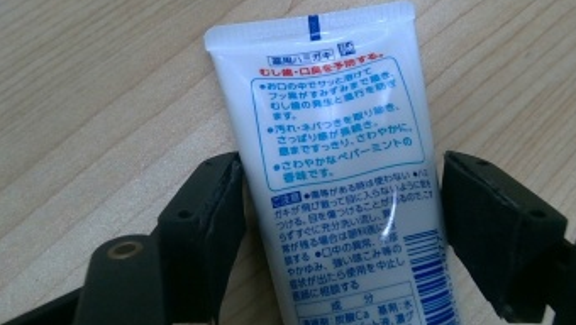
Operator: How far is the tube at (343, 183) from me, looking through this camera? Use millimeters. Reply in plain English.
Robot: The tube at (343, 183) appears at a camera distance of 88mm.
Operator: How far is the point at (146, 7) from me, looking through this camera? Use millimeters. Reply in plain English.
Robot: The point at (146, 7) appears at a camera distance of 111mm.
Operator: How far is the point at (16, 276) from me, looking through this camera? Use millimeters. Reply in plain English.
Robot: The point at (16, 276) appears at a camera distance of 106mm.
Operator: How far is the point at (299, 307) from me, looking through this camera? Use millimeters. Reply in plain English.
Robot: The point at (299, 307) appears at a camera distance of 86mm.
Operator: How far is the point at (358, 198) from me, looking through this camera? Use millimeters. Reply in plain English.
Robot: The point at (358, 198) appears at a camera distance of 87mm.
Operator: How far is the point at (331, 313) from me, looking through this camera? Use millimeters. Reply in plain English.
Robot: The point at (331, 313) appears at a camera distance of 82mm.
